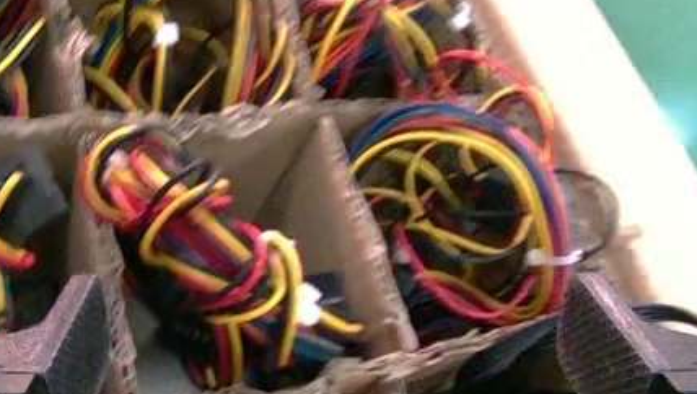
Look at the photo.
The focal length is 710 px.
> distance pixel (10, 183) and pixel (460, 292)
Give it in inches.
~6 inches.
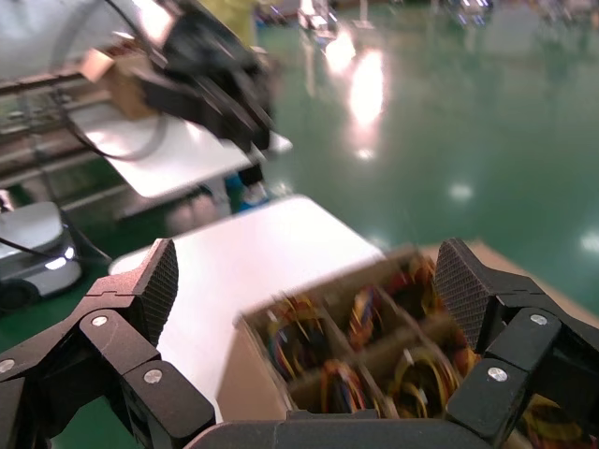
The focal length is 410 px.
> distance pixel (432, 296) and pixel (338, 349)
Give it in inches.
~5 inches.
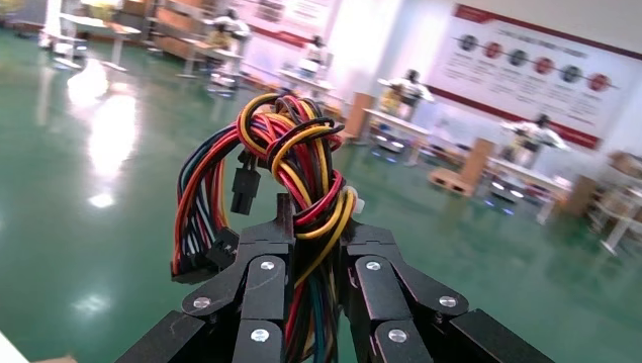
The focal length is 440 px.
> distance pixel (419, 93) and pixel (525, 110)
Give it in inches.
~60 inches.
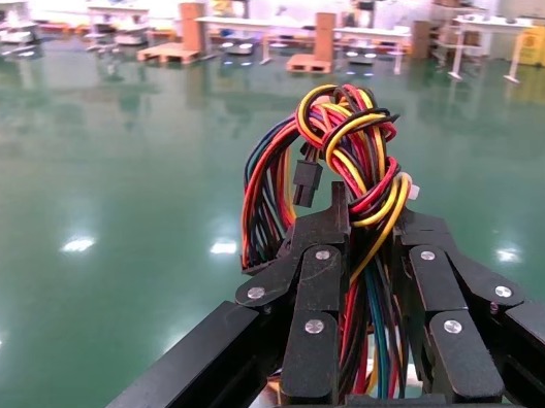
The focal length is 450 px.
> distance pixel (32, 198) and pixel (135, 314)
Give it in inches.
~51 inches.
